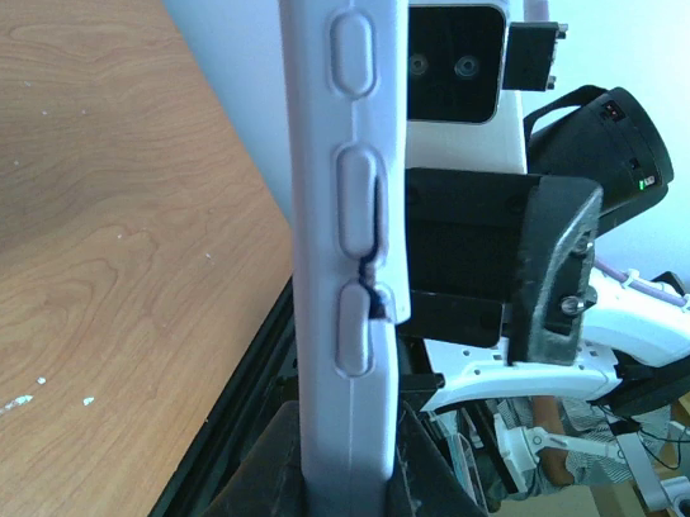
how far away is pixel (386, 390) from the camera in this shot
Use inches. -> 2.5
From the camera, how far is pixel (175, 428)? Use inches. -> 13.9
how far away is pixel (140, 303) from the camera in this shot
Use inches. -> 14.5
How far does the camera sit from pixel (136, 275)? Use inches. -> 14.8
